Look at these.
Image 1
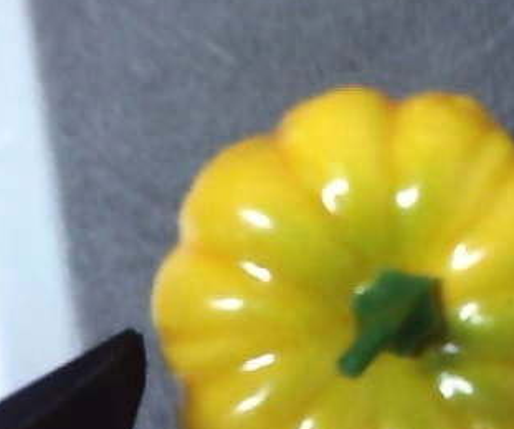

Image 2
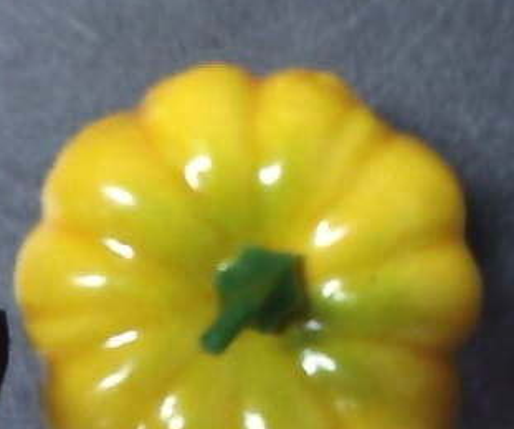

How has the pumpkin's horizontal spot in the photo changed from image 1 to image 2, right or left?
Left.
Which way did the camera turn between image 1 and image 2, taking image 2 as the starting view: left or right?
Left.
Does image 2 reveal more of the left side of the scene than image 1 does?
No.
